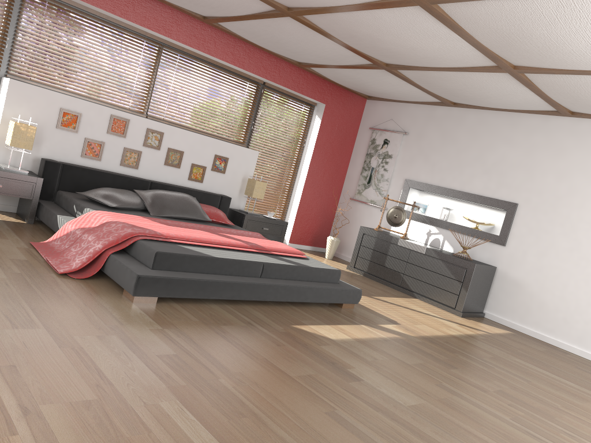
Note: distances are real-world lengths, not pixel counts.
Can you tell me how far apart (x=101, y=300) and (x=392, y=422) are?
1.81 metres

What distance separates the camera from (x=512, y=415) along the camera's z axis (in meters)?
2.97

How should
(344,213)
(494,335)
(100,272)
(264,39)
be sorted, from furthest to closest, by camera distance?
(344,213), (264,39), (494,335), (100,272)

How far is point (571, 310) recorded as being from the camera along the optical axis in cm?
532

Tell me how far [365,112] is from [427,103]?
130 cm

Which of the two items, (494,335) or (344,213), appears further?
(344,213)

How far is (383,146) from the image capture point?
737 cm

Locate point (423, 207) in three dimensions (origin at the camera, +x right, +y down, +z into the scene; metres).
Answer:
(1.73, -0.18, 6.92)

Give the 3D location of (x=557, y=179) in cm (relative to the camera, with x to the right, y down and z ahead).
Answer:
(286, -46, 560)

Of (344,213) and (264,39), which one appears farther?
(344,213)

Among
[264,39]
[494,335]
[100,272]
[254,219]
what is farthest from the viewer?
[254,219]

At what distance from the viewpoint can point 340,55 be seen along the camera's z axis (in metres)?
5.35

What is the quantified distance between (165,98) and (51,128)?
142 centimetres

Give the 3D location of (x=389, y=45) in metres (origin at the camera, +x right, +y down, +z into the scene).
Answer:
(0.82, -1.53, 4.45)

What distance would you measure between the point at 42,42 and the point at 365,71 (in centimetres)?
334

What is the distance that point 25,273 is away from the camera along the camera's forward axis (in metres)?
3.18

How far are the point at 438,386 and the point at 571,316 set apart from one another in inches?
116

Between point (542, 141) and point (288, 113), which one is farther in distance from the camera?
point (288, 113)

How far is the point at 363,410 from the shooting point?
2.49m

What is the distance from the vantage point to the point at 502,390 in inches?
134

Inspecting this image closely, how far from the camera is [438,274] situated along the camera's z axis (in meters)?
5.85

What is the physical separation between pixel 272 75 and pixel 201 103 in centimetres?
101

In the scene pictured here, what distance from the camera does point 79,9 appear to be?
5078 millimetres
